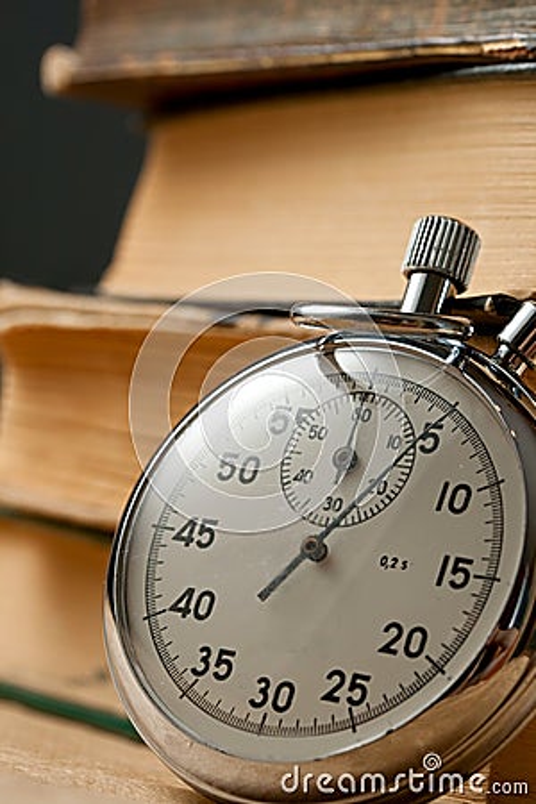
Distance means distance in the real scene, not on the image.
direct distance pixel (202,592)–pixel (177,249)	96 millimetres.
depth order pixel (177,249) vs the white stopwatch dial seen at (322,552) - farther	Pixel (177,249).
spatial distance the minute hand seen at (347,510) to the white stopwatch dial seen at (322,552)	5 millimetres.
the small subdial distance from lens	229 millimetres.
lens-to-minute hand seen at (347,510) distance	226 millimetres.
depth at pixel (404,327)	234 millimetres.
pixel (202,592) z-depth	229 millimetres.
